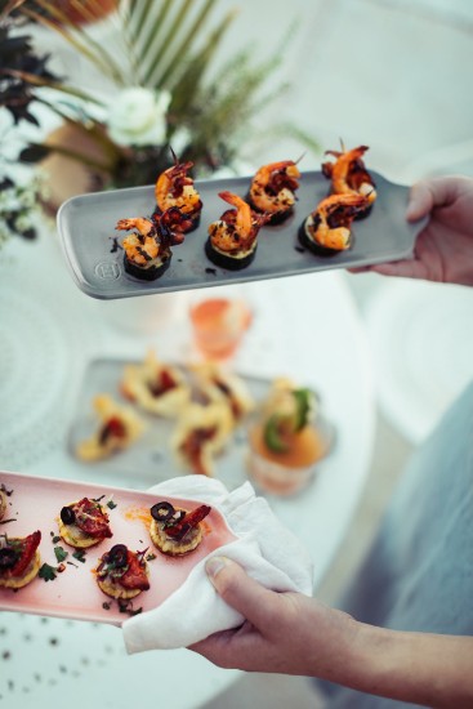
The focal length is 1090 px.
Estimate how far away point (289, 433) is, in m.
1.174
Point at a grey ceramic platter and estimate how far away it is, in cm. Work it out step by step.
Location: (190, 254)
Opposite edges: (63, 246), (419, 228)
Span in the image = √((419 − 63)² + (246 − 228)²) = 356 px
Real span ≈ 32.2 cm
Distance = focal length × real span ÷ span in the image = 1090 × 32.2 ÷ 356 = 98.6 cm
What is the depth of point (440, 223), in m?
1.132
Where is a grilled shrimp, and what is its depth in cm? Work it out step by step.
Location: (349, 174)
Opposite edges: (330, 151), (373, 201)
Span in the image = √((373 − 330)² + (201 − 151)²) = 66 px
Real span ≈ 6.4 cm
Distance = focal length × real span ÷ span in the image = 1090 × 6.4 ÷ 66 = 105.7 cm
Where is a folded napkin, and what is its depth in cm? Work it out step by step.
Location: (246, 551)
Opposite edges: (130, 652), (271, 511)
Span in the image = √((271 − 130)² + (652 − 511)²) = 199 px
Real span ≈ 16.1 cm
Distance = focal length × real span ÷ span in the image = 1090 × 16.1 ÷ 199 = 88.2 cm
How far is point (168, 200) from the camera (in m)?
0.968
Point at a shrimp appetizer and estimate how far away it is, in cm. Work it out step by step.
Location: (233, 235)
Opposite edges: (226, 267), (241, 199)
Span in the image = √((241 − 226)² + (267 − 199)²) = 70 px
Real span ≈ 6.2 cm
Distance = focal length × real span ÷ span in the image = 1090 × 6.2 ÷ 70 = 96.5 cm
